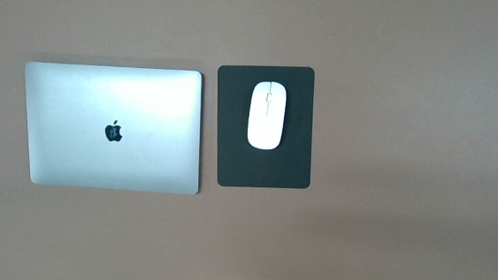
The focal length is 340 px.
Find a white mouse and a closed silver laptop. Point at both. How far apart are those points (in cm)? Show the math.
White mouse: at (267, 117), depth ≈ 57.0 cm
Closed silver laptop: at (75, 135), depth ≈ 59.8 cm
Gap in the image plane ≈ 33.8 cm
Depth gap = 59.8 - 57.0 = 2.8 cm
Total distance = sqrt(gap in the image plane^2 + depth gap^2) = sqrt(33.8^2 + 2.8^2) = 33.9 cm
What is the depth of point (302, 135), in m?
0.59
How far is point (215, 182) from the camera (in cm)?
61.1
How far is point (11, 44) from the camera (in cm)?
57.9
